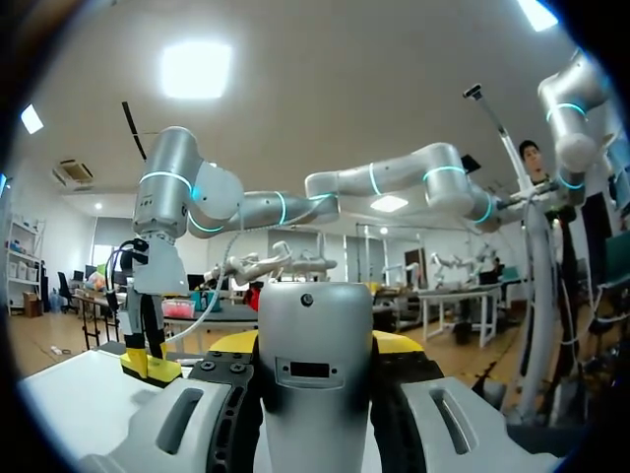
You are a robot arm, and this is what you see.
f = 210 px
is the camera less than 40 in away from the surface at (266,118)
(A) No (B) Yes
(A)
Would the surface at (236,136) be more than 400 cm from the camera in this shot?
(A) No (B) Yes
(A)
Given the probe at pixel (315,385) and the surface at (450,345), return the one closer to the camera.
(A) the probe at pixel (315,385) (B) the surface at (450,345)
(A)
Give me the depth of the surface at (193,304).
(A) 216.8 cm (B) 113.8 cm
(B)
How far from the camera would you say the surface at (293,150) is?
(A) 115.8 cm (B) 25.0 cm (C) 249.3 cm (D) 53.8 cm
(C)
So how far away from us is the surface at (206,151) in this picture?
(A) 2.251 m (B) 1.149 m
(A)
